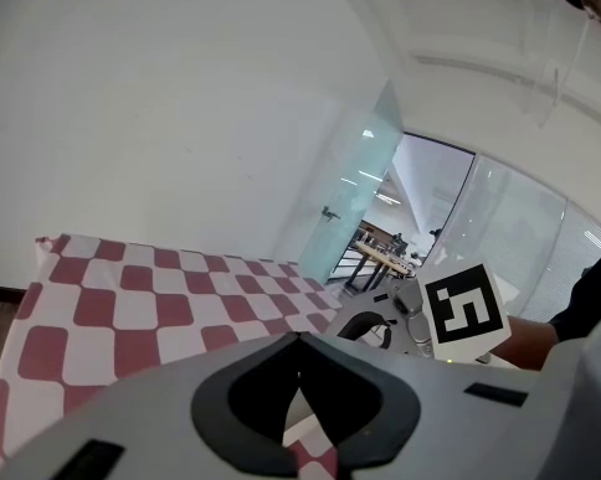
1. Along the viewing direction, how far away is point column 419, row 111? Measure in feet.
6.0 feet
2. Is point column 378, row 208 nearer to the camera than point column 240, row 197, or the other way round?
point column 240, row 197
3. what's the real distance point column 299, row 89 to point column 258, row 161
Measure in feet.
1.8 feet
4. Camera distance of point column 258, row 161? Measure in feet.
3.6 feet
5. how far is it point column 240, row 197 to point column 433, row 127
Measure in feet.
7.6 feet
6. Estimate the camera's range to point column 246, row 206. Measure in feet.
4.0 feet
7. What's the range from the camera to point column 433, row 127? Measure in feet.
5.7 feet
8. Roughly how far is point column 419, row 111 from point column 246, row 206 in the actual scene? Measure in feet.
7.8 feet
